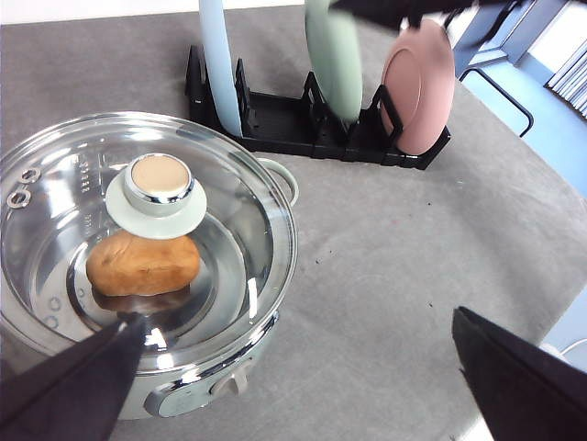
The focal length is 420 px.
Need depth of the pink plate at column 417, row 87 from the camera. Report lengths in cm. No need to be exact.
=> 60
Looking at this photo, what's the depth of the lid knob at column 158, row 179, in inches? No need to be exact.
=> 12
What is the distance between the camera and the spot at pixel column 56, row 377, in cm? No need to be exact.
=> 8
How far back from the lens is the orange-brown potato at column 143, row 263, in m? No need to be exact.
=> 0.36
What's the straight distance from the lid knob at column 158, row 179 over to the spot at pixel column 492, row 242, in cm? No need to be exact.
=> 57
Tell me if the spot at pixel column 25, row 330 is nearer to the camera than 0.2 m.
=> no
